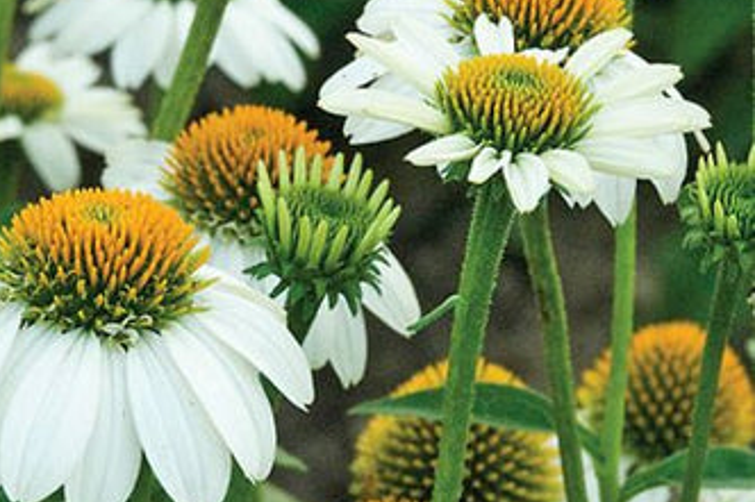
<question>the spiny seed cone at pixel (487, 459) vs the echinacea flower at pixel (103, 362), which is further away</question>
<answer>spiny seed cone</answer>
<question>What's the spatial distance between the spiny seed cone at pixel (487, 459) and the echinacea flower at pixel (103, 362), in inches?</question>
<answer>5.4</answer>
